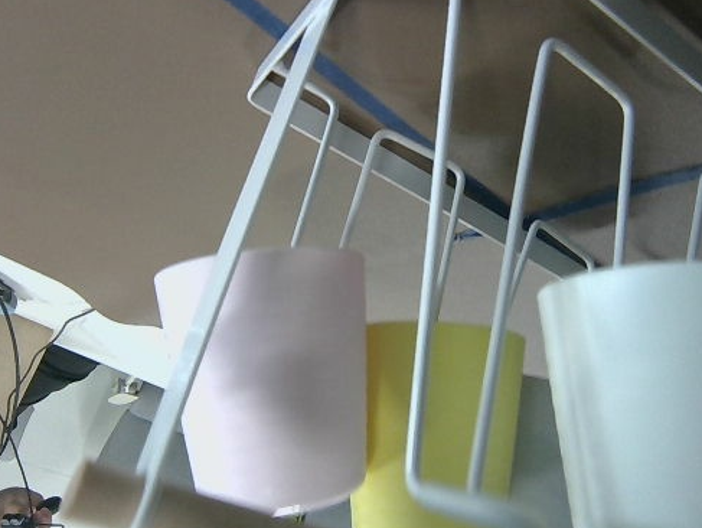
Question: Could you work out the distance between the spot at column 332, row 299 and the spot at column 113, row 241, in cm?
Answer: 29.8 centimetres

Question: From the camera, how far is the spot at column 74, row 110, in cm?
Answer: 33.8 centimetres

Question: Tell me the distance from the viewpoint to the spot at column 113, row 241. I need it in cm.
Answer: 47.2 centimetres

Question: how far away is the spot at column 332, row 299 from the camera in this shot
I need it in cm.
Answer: 22.1 centimetres

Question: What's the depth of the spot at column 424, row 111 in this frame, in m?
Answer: 0.275 metres

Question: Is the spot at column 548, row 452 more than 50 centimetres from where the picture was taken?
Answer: no

